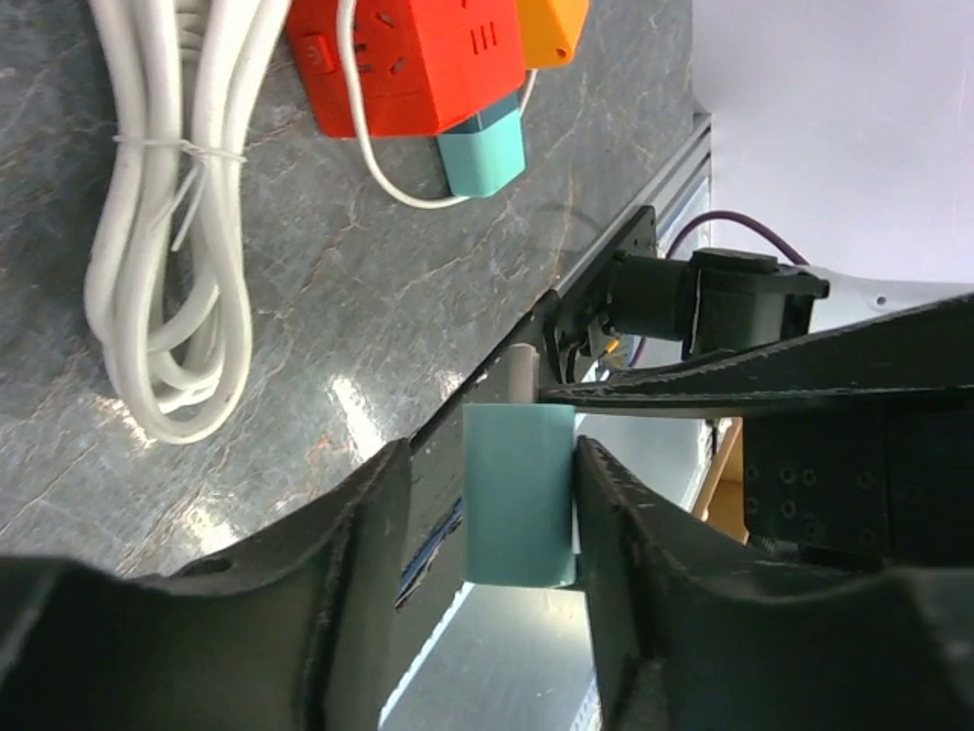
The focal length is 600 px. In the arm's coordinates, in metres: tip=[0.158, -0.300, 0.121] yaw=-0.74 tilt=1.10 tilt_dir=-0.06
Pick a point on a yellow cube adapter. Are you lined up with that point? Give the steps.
Yellow cube adapter: pixel (553, 23)
Spot straight below the gripper: (489, 442)
Error right in the picture ≈ 0.150 m
Error up in the picture ≈ 0.133 m
Picture right, in the arm's axes = (cos(yaw), sin(yaw)) = (cos(-0.74), sin(-0.74)) = (0.738, -0.674)
Picture up, in the arm's axes = (-sin(yaw), cos(yaw)) = (0.674, 0.738)
Move = error right × picture right + error up × picture up = 0.150 × (0.738, -0.674) + 0.133 × (0.674, 0.738) = (0.200, -0.003) m
Goal = tip + move = (0.158, -0.300) + (0.200, -0.003) = (0.358, -0.303) m
Distance to move = √(0.200² + (-0.003)²) = 0.200 m
Lined up (within 0.02 m)? 0.200 ≥ 0.02, so no
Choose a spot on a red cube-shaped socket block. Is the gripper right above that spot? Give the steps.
Red cube-shaped socket block: pixel (437, 60)
Spot straight below the gripper: (489, 442)
Error right in the picture ≈ 0.051 m, ignoring height (the point only appears left of the landing spot because of the viewpoint)
Error up in the picture ≈ 0.102 m
Picture right, in the arm's axes = (cos(yaw), sin(yaw)) = (cos(-0.74), sin(-0.74)) = (0.738, -0.674)
Picture up, in the arm's axes = (-sin(yaw), cos(yaw)) = (0.674, 0.738)
Move = error right × picture right + error up × picture up = 0.051 × (0.738, -0.674) + 0.102 × (0.674, 0.738) = (0.106, 0.041) m
Goal = tip + move = (0.158, -0.300) + (0.106, 0.041) = (0.264, -0.259) m
Distance to move = √(0.106² + 0.041²) = 0.114 m
Lined up (within 0.02 m)? 0.114 ≥ 0.02, so no
